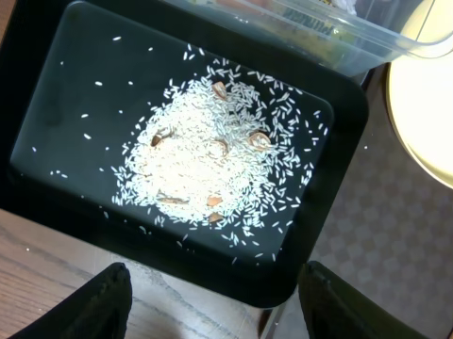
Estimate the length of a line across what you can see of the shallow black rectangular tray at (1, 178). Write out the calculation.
Real size: about 18.9 cm
Edges: (116, 253), (206, 22)
Size in pixels = sqrt((206 - 116)^2 + (253 - 22)^2) = 248 px
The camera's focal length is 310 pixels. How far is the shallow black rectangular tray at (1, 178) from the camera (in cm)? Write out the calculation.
Distance from the camera = focal length * real size / size in pixels = 310 * 18.9 / 248 = 23.6 cm
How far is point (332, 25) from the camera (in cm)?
16.7
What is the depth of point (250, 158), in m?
0.263
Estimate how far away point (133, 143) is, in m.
0.262
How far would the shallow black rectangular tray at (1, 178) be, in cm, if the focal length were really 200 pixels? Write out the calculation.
Distance from the camera = focal length * real size / size in pixels = 200 * 18.9 / 248 = 15.2 cm
